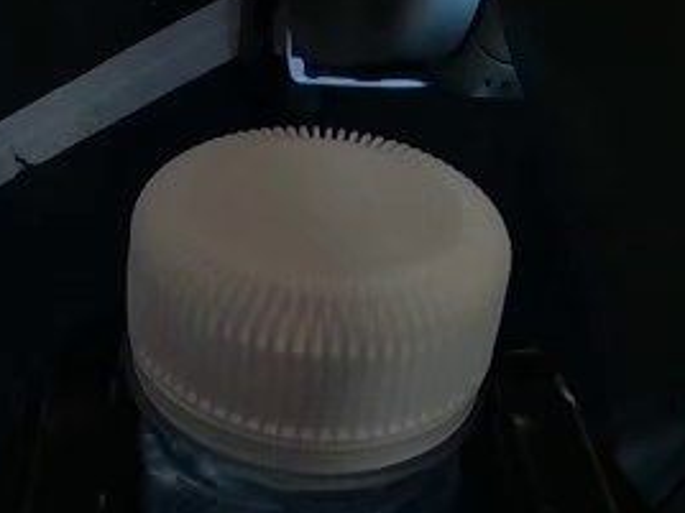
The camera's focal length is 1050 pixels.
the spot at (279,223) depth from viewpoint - 0.07 m
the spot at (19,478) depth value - 0.07 m
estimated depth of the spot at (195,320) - 0.07 m
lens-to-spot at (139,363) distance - 0.08 m
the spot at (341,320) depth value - 0.07 m
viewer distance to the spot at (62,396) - 0.08 m
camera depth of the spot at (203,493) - 0.07 m
